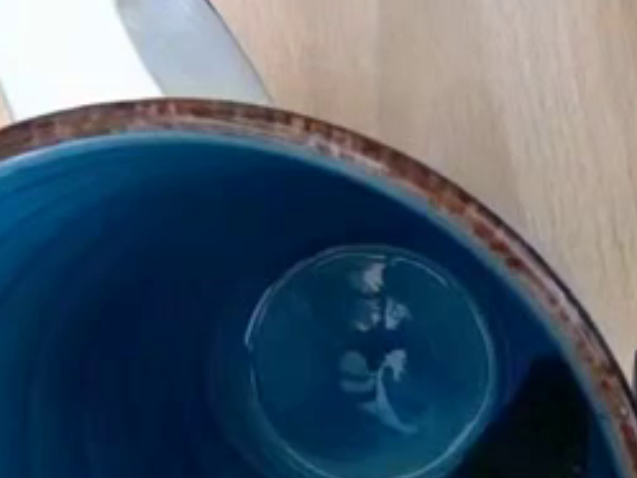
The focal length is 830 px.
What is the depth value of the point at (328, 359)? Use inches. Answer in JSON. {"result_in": 6.3}
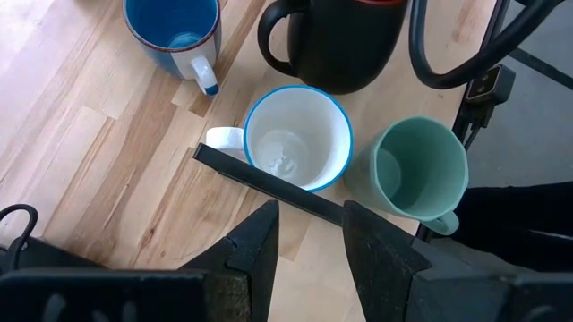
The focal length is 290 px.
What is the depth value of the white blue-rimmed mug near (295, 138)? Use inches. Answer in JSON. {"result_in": 12.7}
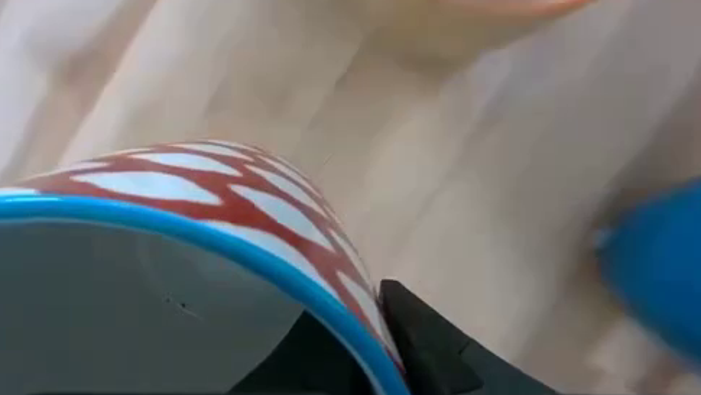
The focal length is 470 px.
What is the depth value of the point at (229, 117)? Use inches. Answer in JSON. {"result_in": 8.5}
